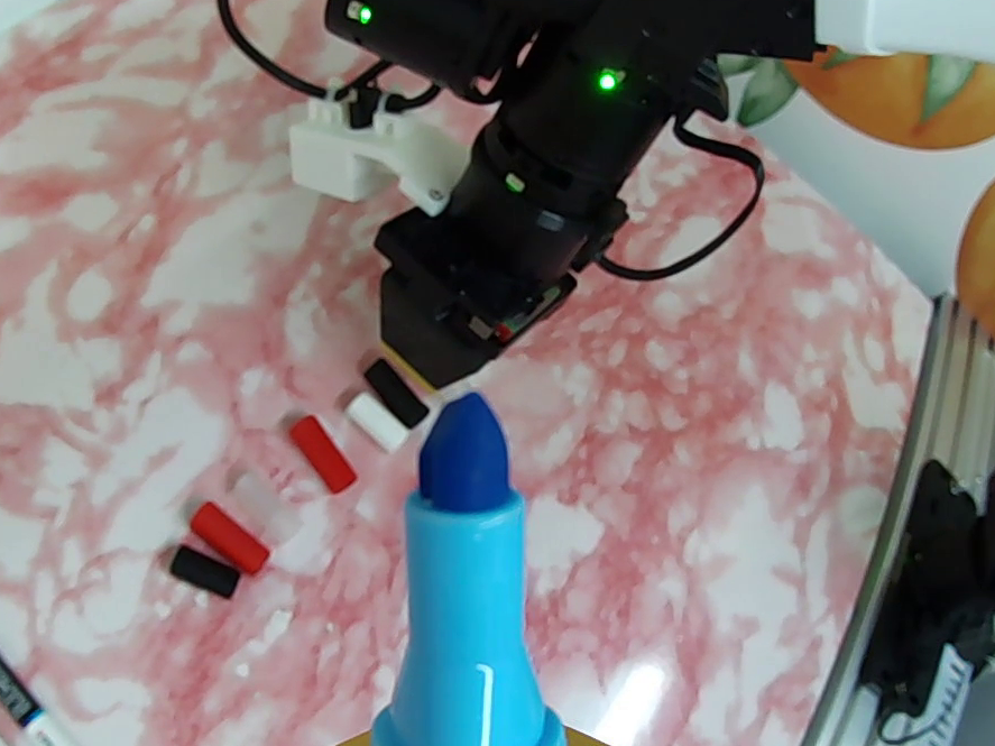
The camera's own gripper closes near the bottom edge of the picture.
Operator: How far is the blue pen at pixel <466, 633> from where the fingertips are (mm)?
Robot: around 54 mm
